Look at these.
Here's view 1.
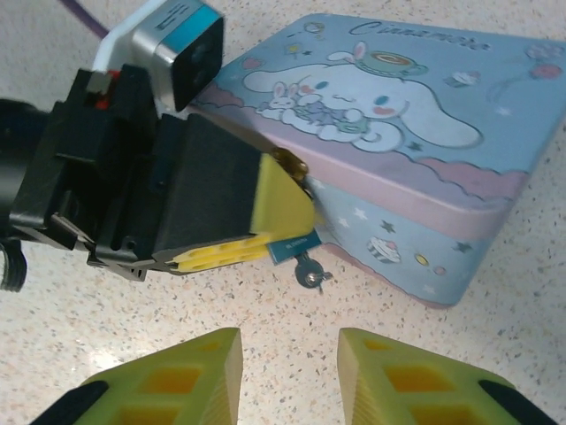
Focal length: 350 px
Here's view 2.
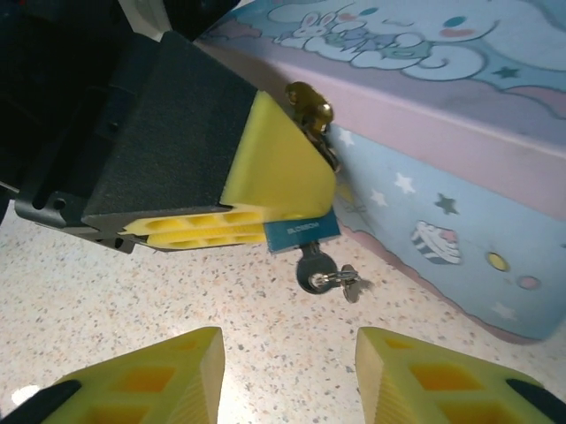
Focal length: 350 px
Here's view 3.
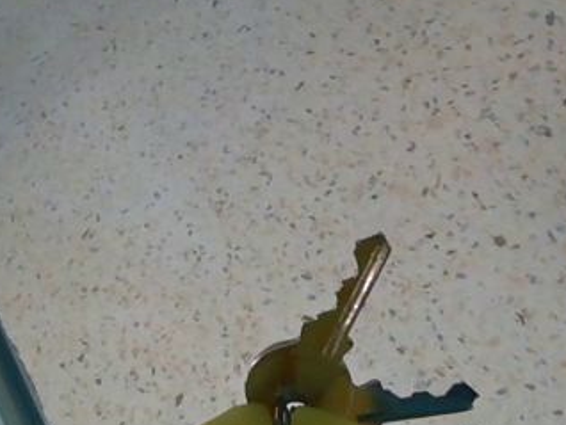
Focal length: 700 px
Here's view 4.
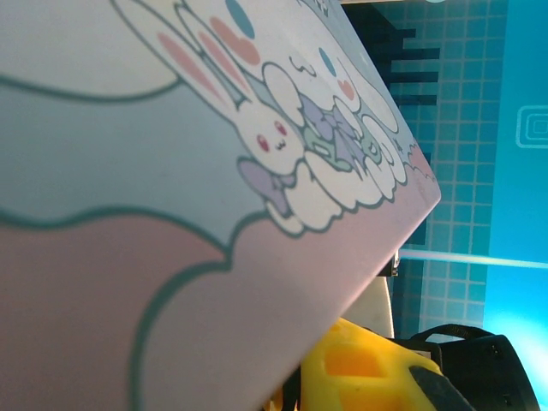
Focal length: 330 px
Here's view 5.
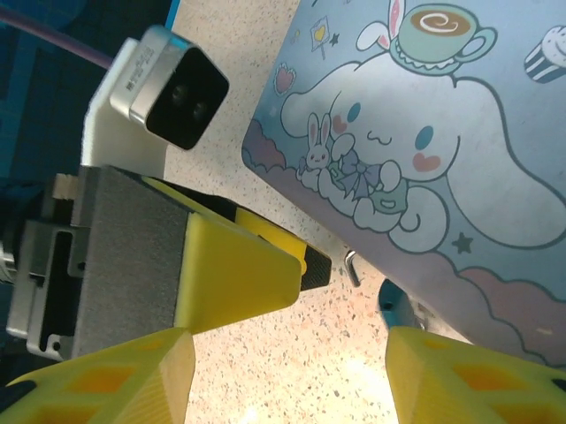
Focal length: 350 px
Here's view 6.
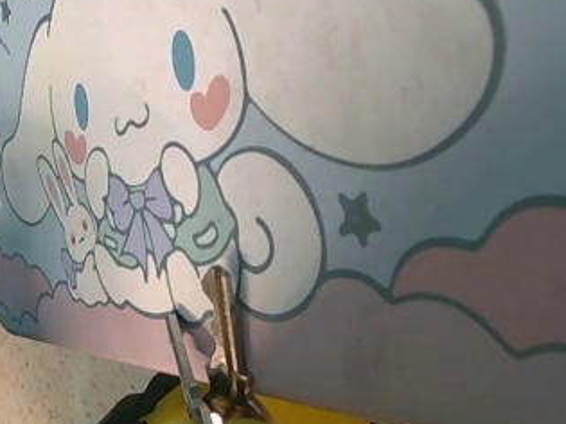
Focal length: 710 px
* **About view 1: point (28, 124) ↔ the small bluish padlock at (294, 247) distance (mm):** 117
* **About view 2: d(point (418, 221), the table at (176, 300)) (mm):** 194
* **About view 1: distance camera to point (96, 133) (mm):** 109
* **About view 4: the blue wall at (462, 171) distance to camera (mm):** 612
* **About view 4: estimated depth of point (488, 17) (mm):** 595
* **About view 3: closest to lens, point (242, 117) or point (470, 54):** point (470, 54)
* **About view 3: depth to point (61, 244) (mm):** 339
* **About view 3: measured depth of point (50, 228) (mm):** 346
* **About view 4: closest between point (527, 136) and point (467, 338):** point (467, 338)
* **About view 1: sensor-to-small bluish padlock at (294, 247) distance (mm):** 159
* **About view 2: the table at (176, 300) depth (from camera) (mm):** 252
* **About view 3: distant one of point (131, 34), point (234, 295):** point (131, 34)
